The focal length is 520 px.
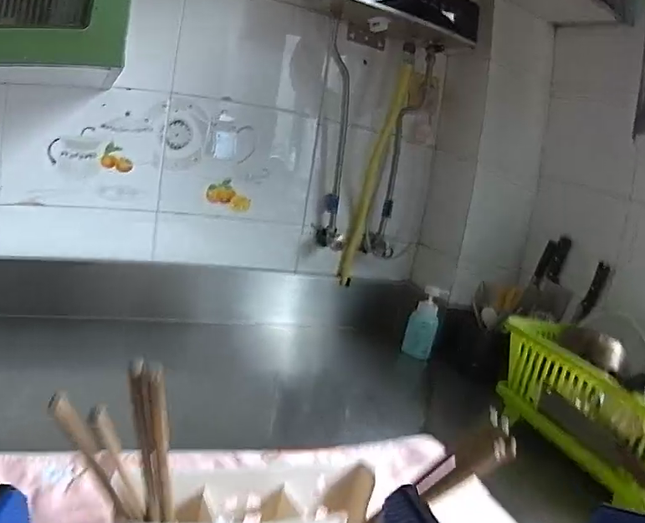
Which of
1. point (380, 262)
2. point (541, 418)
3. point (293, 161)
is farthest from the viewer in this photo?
point (380, 262)

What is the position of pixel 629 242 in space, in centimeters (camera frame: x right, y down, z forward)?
(68.6, -7.2, 99.9)

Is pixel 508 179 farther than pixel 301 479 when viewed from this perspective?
Yes

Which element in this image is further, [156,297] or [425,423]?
[156,297]

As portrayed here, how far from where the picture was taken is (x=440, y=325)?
1.170 m

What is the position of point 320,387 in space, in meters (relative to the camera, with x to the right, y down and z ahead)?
(0.000, 0.216, 0.877)

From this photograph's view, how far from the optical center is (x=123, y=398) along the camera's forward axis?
0.678m

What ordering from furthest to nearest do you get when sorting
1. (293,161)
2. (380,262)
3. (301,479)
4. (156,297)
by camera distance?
(380,262)
(293,161)
(156,297)
(301,479)

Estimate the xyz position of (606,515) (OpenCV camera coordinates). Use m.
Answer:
(0.141, 0.107, 0.194)

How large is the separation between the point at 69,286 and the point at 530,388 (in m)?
0.903

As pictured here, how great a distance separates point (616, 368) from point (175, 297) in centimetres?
88.3

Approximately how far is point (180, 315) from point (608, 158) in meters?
1.046

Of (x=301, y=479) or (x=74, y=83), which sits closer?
(x=301, y=479)

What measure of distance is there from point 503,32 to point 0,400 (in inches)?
49.86

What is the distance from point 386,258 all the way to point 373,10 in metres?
0.582

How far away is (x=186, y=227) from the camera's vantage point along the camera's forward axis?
1.054 metres

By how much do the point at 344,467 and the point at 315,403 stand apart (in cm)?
43.8

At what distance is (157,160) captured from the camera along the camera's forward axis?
99.6cm

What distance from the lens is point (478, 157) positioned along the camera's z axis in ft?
3.750

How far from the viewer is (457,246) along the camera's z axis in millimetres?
1191

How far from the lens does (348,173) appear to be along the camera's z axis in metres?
1.180

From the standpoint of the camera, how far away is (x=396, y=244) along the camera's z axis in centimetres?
127.0

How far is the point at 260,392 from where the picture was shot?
807 mm
